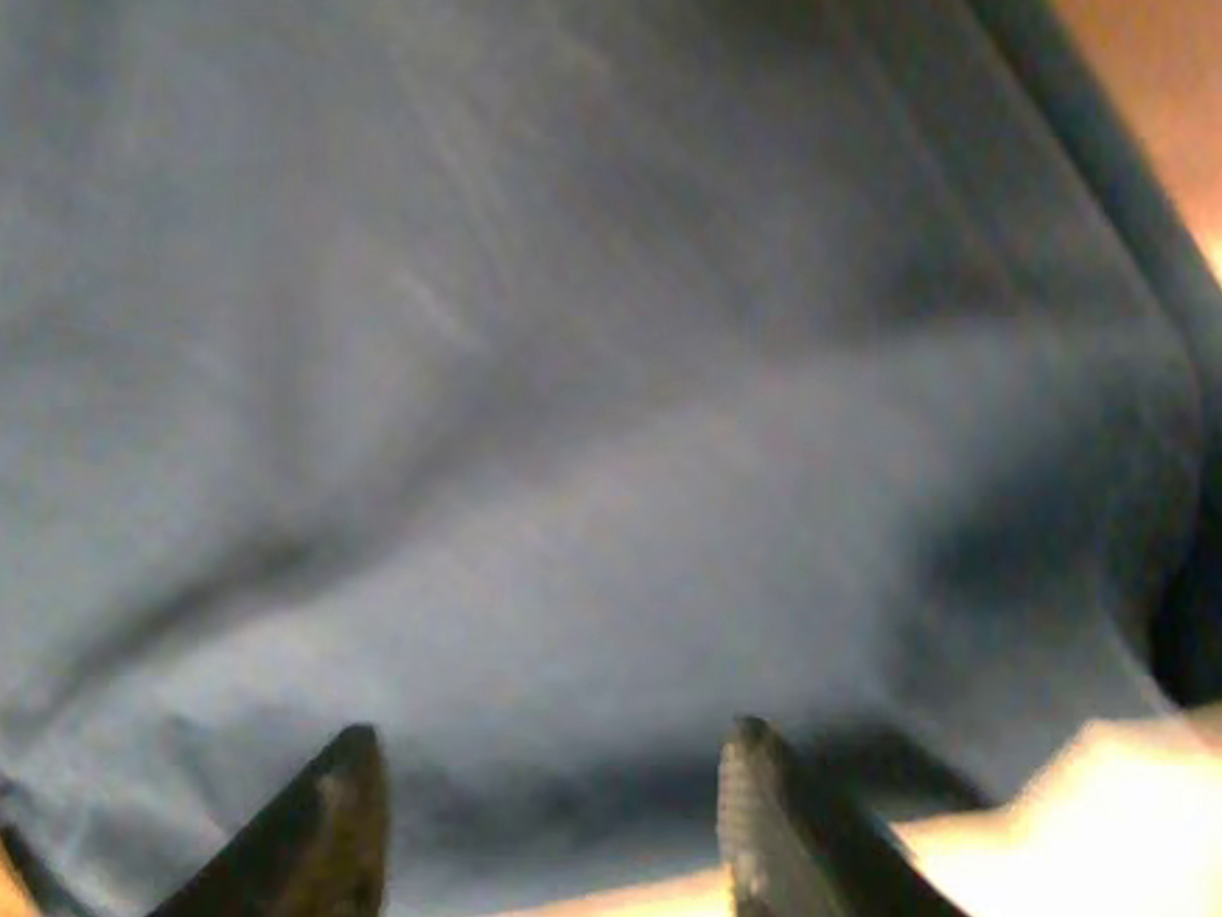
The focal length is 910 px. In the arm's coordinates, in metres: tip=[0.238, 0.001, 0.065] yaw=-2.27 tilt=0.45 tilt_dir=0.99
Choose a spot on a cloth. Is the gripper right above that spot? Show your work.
Cloth: pixel (542, 360)
Where the gripper would land: (749, 470)
Gap right in the picture ~ -0.040 m
Gap up in the picture ~ 0.013 m
Picture right, in the arm's axes = (cos(yaw), sin(yaw)) = (cos(-2.27), sin(-2.27)) = (-0.644, -0.765)
Picture up, in the arm's axes = (-sin(yaw), cos(yaw)) = (0.765, -0.644)
Move = gap right * picture right + gap up * picture up = -0.040 * (-0.644, -0.765) + 0.013 * (0.765, -0.644) = (0.036, 0.022) m
Target = tip + move = (0.238, 0.001) + (0.036, 0.022) = (0.274, 0.023) m
Length of the move = sqrt(0.036**2 + 0.022**2) = 0.042 m
Lined up (within 0.02 m)? 0.042 >= 0.02, so no
